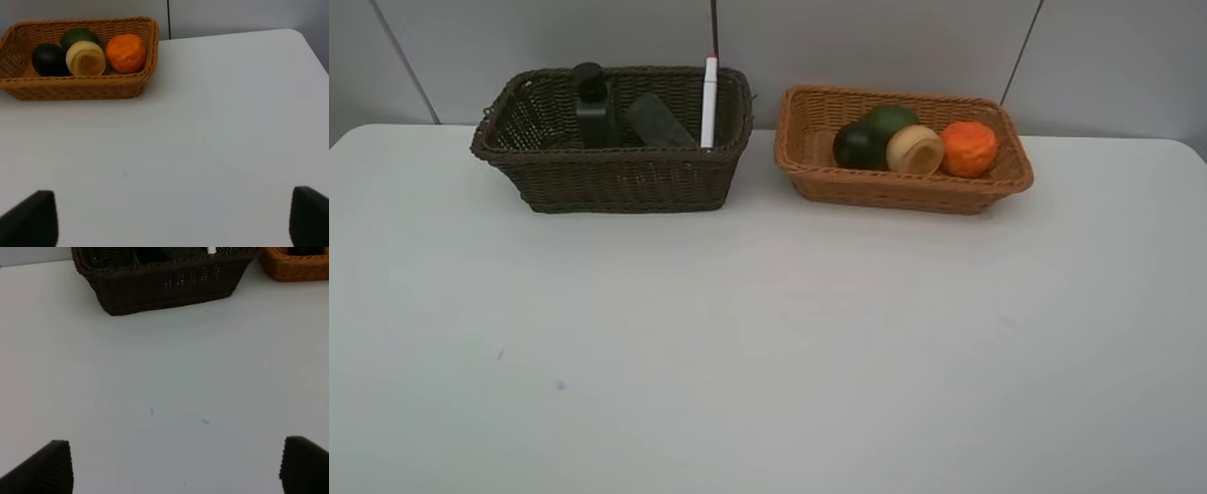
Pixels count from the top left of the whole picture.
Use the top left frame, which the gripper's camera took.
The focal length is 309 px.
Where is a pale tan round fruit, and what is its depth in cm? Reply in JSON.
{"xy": [85, 57], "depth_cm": 54.0}
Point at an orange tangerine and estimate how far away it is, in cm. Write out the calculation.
Location: (126, 53)
Edge pixels: (106, 56), (147, 51)
Apparent size = sqrt((147 - 106)**2 + (56 - 51)**2) = 41 px
True size ~ 7.5 cm
Depth = focal length * true size / apparent size = 309 * 7.5 / 41 = 56.5 cm
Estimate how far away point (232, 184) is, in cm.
42.4
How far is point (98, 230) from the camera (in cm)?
39.2
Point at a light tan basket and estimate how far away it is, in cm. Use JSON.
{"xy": [77, 89], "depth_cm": 51.9}
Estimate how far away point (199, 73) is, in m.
0.591
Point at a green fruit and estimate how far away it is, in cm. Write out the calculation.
Location: (79, 36)
Edge pixels: (59, 41), (96, 34)
Apparent size = sqrt((96 - 59)**2 + (41 - 34)**2) = 38 px
True size ~ 7.0 cm
Depth = focal length * true size / apparent size = 309 * 7.0 / 38 = 56.9 cm
